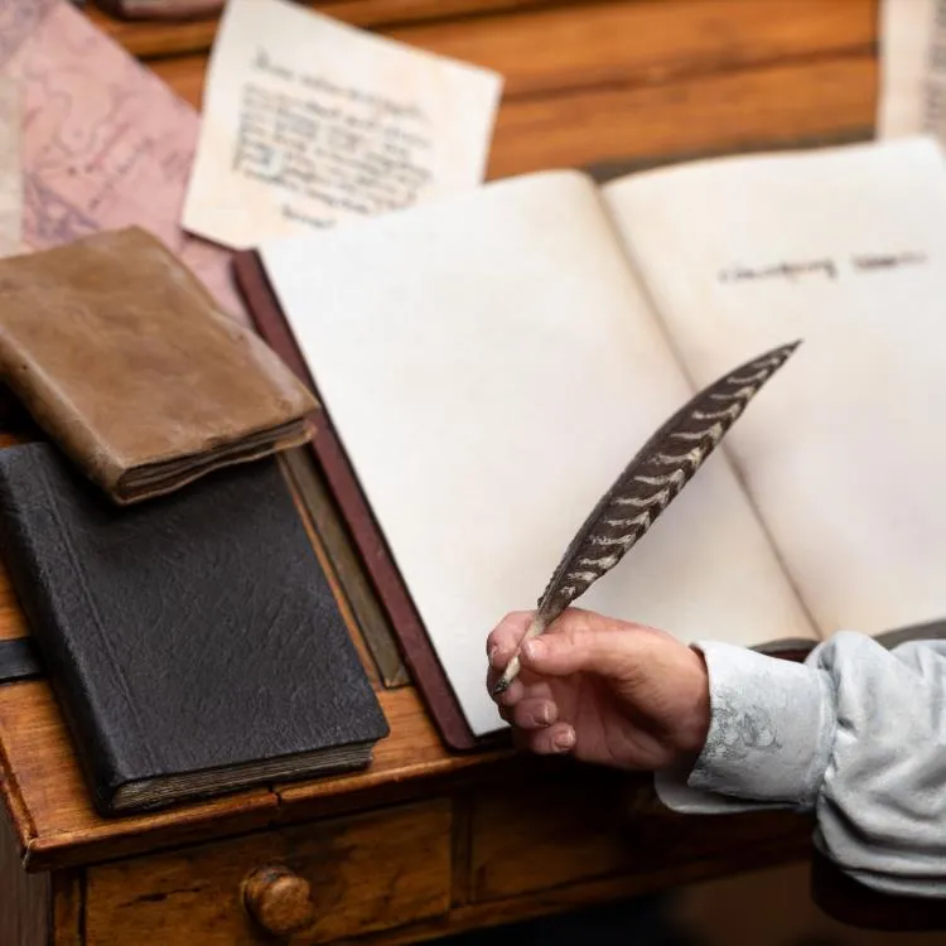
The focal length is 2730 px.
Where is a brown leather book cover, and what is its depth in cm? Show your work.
Position in the image: (358, 515)
Endpoints: (241, 254), (464, 749)
Span in pixels = sqrt((464 - 241)^2 + (749 - 254)^2) = 543 px
Actual span: about 28.4 cm
Depth = focal length * actual span / span in pixels = 2730 * 28.4 / 543 = 142.8 cm
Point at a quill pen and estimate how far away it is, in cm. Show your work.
Position in the image: (648, 488)
Endpoints: (492, 690), (792, 342)
Span in pixels = sqrt((792 - 492)^2 + (690 - 342)^2) = 459 px
Actual span: about 22.2 cm
Depth = focal length * actual span / span in pixels = 2730 * 22.2 / 459 = 132.0 cm
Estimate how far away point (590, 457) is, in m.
1.473
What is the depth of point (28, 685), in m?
1.331
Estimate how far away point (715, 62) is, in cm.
176.0
